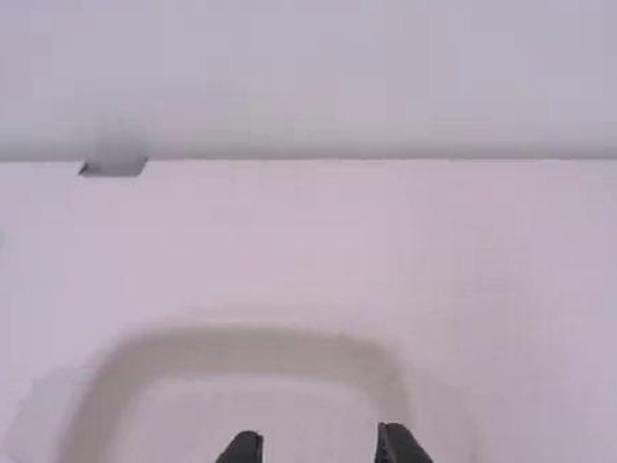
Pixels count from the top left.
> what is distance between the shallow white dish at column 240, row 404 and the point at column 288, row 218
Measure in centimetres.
19.7 cm.
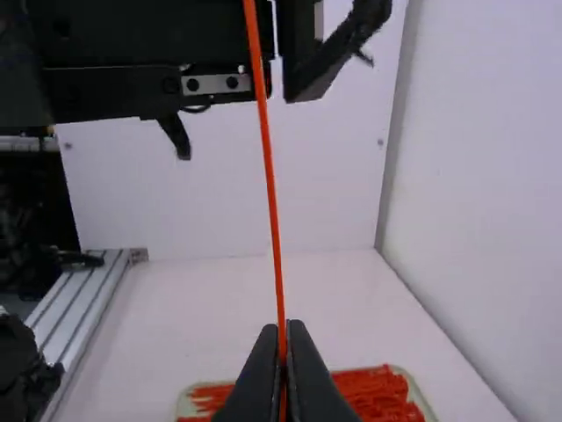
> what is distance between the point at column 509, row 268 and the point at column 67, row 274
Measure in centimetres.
85.6 cm.
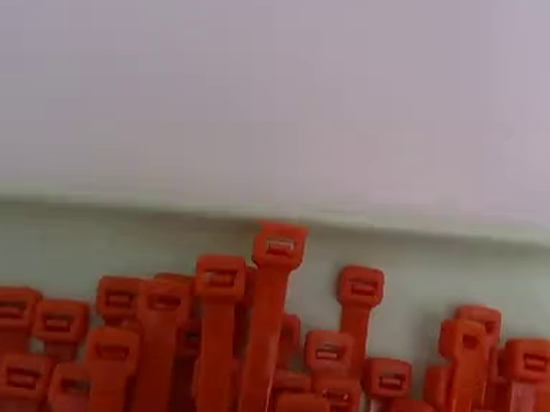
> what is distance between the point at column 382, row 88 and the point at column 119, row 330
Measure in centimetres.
8.4 cm.
